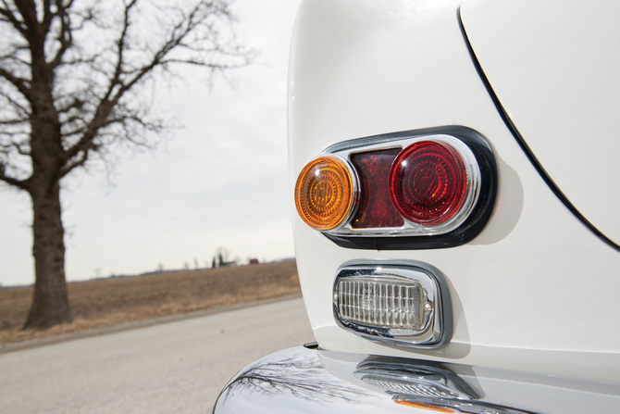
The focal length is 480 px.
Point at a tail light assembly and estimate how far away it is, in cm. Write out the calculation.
Location: (400, 189)
Opposite edges: (296, 200), (496, 180)
Apparent span = sqrt((496 - 296)^2 + (200 - 180)^2) = 201 px
Real span: about 18.5 cm
Distance from the camera = focal length * real span / apparent span = 480 * 18.5 / 201 = 44.2 cm
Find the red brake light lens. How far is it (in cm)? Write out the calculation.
Location: (427, 182)
Opposite edges: (423, 225), (431, 141)
Apparent span = sqrt((431 - 423)^2 + (225 - 141)^2) = 84 px
Real span: about 7.6 cm
Distance from the camera = focal length * real span / apparent span = 480 * 7.6 / 84 = 43.4 cm
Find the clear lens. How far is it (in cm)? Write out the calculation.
Location: (382, 303)
Opposite edges: (338, 296), (425, 309)
Apparent span = sqrt((425 - 338)^2 + (309 - 296)^2) = 88 px
Real span: about 8.2 cm
Distance from the camera = focal length * real span / apparent span = 480 * 8.2 / 88 = 44.7 cm
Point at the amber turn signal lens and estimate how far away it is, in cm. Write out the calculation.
Location: (324, 193)
Opposite edges: (320, 229), (328, 156)
Apparent span = sqrt((328 - 320)^2 + (229 - 156)^2) = 73 px
Real span: about 7.3 cm
Distance from the camera = focal length * real span / apparent span = 480 * 7.3 / 73 = 48.0 cm
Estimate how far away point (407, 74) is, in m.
0.463
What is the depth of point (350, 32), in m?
0.524
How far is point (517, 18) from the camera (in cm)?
41.5
